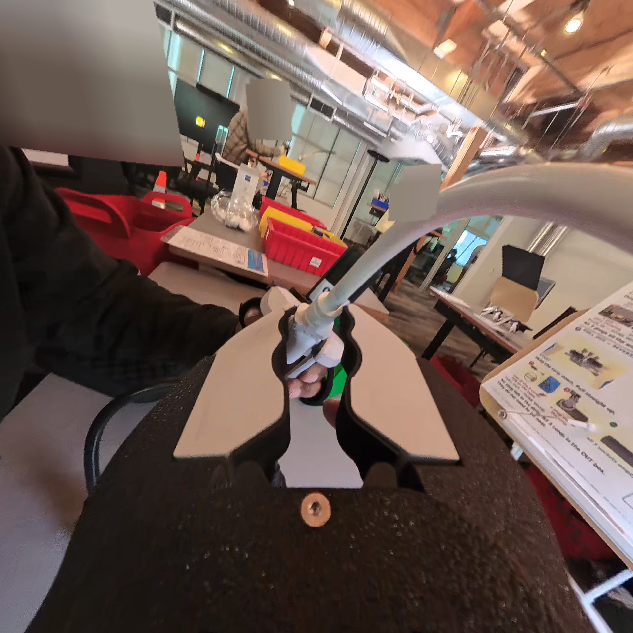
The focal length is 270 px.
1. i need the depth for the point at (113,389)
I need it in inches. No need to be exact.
14 inches or so.
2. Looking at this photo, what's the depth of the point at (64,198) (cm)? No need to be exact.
Its depth is about 66 centimetres.
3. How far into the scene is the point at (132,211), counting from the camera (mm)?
1040 millimetres, roughly.
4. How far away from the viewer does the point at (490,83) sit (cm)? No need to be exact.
Roughly 347 centimetres.
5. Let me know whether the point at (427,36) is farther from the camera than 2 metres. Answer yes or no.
yes
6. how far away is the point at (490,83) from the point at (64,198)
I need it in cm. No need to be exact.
The distance is about 488 centimetres.
